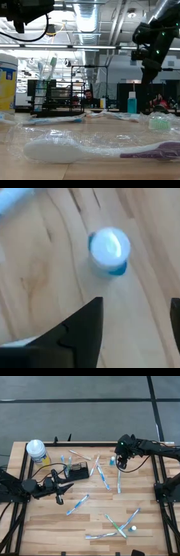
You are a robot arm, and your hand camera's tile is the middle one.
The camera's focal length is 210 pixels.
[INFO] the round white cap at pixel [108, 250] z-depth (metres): 0.116
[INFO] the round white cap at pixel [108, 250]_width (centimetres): 2.2
